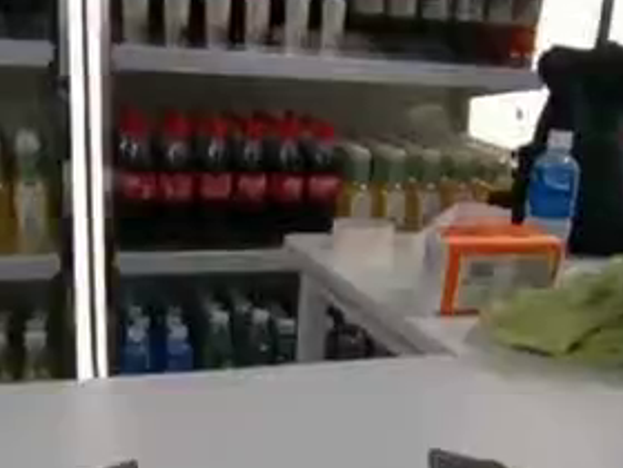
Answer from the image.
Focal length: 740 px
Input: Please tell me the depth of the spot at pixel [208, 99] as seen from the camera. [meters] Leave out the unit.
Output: 1.65
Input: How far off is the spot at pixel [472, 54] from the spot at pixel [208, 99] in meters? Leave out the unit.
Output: 0.57
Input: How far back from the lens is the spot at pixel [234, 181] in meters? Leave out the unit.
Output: 1.39
